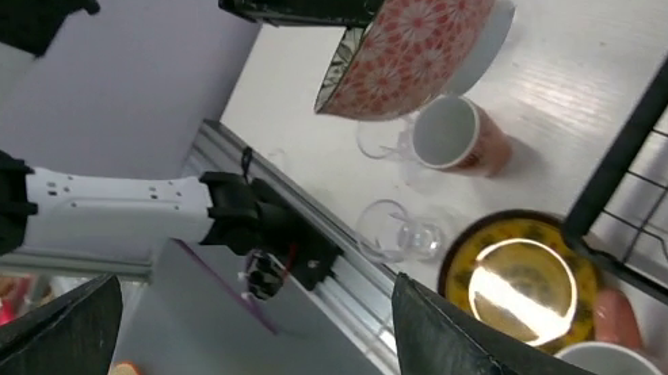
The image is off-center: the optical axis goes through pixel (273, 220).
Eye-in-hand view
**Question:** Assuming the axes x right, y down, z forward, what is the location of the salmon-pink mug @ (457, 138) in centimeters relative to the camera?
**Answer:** [16.4, -7.3, 47.3]

